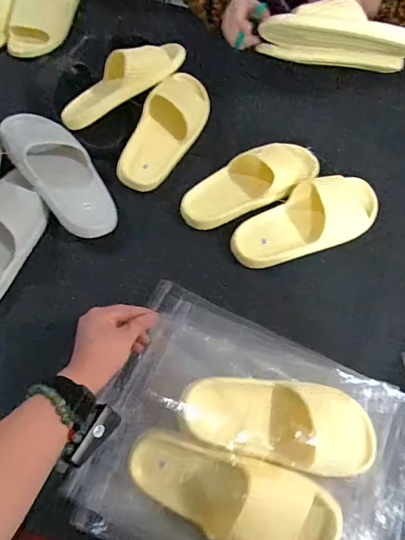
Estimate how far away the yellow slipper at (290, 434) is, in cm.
51.2
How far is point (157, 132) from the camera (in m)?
0.73
